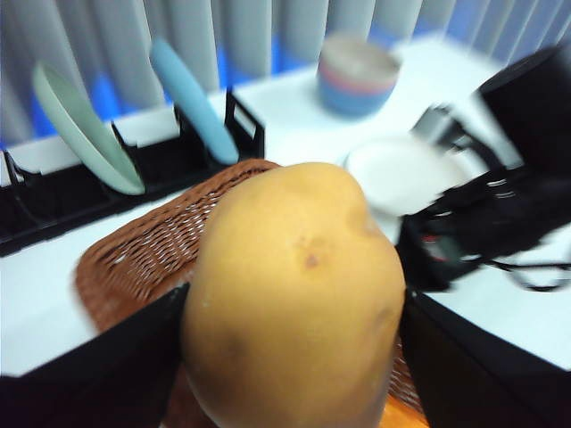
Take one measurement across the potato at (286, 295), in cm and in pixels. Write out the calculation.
Actual size ~ 5.8 cm
Edge pixels: (188, 295), (403, 295)
Size in pixels = 403 - 188 = 215 px
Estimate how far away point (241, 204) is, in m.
0.11
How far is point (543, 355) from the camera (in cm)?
50.4
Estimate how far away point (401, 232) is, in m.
0.33
